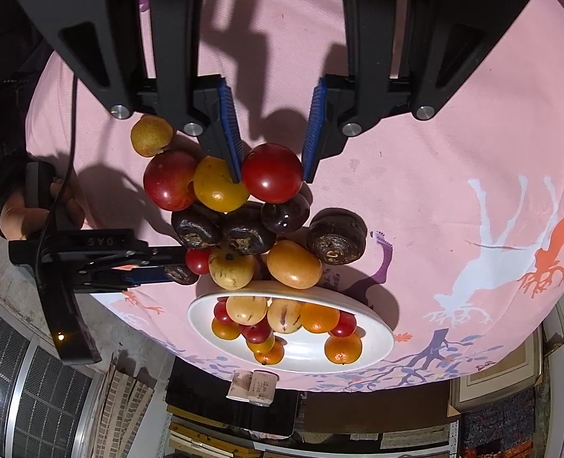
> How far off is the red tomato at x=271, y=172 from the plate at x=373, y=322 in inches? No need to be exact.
Around 7 inches, point to point.
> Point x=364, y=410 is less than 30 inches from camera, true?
No.
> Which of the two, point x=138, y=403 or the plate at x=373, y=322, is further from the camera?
Point x=138, y=403 is farther.
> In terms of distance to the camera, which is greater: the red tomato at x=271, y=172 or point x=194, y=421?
It's point x=194, y=421.
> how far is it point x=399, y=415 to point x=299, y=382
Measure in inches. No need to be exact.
My estimate is 35 inches.
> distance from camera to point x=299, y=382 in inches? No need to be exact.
Around 23 inches.
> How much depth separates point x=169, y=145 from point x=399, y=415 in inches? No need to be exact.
30 inches, approximately.
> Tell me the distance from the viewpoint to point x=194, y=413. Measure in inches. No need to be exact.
Close to 48 inches.
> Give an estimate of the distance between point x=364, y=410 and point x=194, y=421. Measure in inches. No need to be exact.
That's roughly 46 inches.
